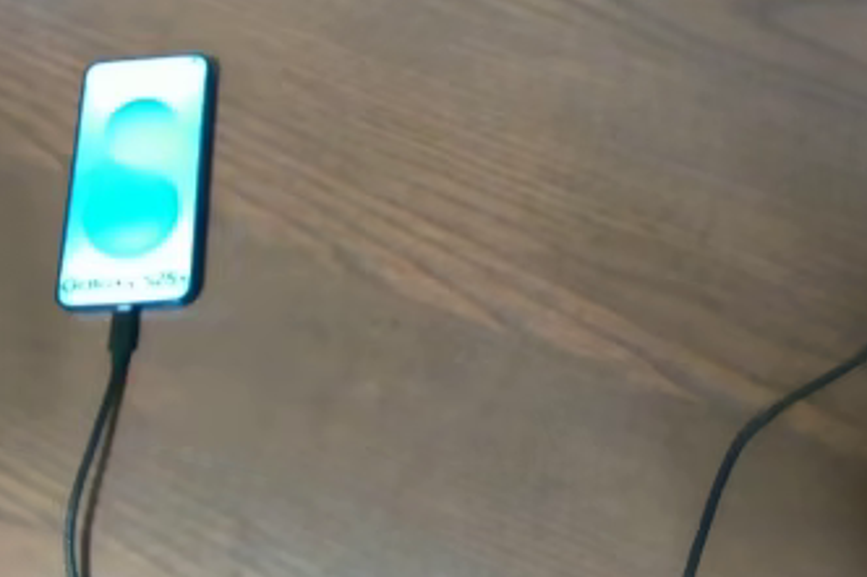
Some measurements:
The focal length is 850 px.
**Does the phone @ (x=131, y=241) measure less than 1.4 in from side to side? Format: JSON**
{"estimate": false}

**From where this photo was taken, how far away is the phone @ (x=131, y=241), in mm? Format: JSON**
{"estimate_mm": 450}

